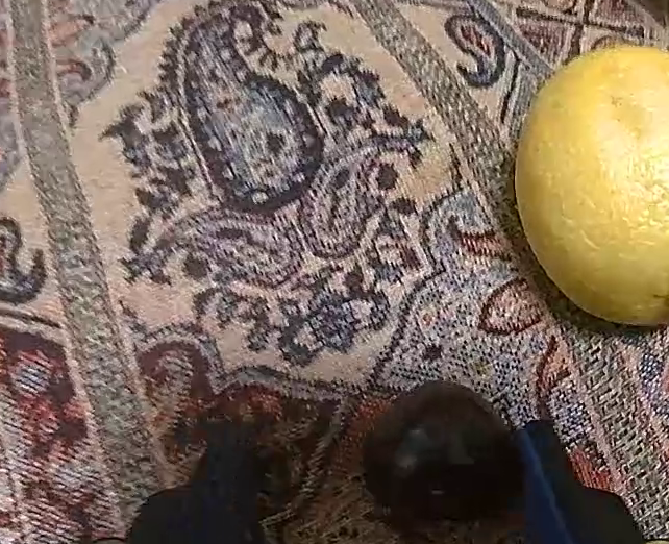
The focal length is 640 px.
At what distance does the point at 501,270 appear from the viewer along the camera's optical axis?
144mm

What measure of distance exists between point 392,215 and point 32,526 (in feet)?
0.359

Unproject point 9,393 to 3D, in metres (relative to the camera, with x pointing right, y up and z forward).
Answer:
(-0.076, -0.028, 0.134)

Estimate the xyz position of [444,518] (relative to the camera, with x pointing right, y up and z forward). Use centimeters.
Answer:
(2.0, -4.6, 11.2)

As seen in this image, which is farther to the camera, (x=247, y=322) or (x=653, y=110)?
(x=247, y=322)

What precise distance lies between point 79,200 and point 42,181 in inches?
0.58

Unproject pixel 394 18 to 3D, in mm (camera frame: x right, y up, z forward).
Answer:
(17, 76, 182)

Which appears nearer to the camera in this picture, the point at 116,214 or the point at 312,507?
the point at 312,507

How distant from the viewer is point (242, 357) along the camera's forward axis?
0.450ft

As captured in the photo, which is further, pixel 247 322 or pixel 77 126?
pixel 77 126

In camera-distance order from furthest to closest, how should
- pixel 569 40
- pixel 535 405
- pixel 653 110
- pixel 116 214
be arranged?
pixel 569 40 → pixel 116 214 → pixel 535 405 → pixel 653 110

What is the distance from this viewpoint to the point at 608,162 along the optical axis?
10.4cm

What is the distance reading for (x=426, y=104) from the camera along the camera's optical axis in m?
0.165

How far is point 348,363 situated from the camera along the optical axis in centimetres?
13.6

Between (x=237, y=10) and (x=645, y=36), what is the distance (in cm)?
12.9

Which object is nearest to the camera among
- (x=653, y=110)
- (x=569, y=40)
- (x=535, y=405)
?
(x=653, y=110)

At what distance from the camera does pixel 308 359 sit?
13.7 centimetres

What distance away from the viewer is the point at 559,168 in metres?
0.111

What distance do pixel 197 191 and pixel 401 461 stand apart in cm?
8.4

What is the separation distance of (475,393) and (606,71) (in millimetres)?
70

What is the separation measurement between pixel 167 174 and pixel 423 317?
7.3cm

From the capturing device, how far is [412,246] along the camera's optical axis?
148mm

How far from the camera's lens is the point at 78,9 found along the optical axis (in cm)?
18.9
